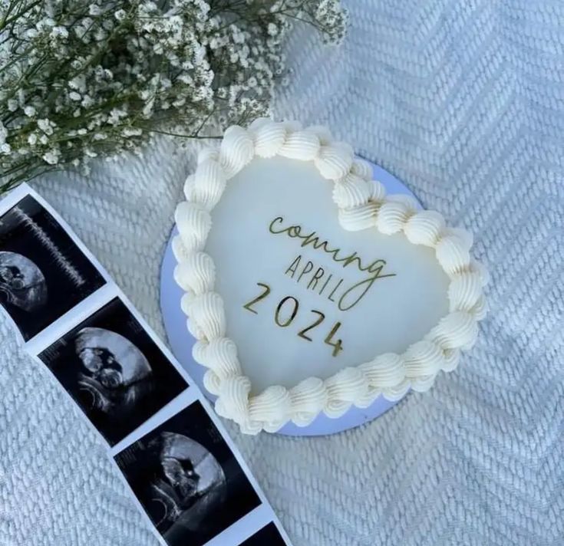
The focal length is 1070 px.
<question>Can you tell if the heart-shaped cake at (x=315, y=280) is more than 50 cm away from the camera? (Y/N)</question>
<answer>Y</answer>
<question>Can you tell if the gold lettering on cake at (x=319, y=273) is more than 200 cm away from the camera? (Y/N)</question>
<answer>N</answer>
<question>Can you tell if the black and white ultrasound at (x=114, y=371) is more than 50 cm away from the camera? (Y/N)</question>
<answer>Y</answer>
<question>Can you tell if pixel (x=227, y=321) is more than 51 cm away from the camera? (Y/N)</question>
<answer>Y</answer>
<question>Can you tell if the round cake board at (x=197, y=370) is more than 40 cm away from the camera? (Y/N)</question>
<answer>Y</answer>
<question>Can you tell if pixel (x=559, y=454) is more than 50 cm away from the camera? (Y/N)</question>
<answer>Y</answer>
